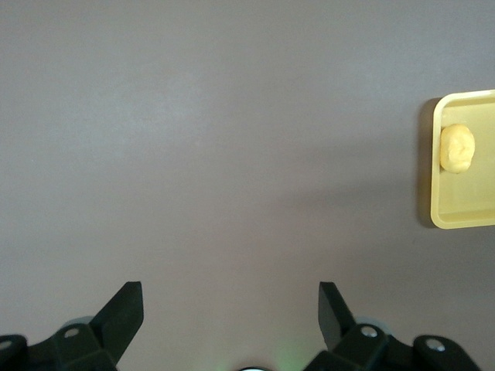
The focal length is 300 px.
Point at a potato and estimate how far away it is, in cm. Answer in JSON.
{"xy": [457, 148], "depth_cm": 53.8}
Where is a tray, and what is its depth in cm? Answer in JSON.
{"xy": [464, 216], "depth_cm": 60.9}
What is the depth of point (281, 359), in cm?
68.2
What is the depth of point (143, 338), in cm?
67.9
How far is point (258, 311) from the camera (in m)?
0.661
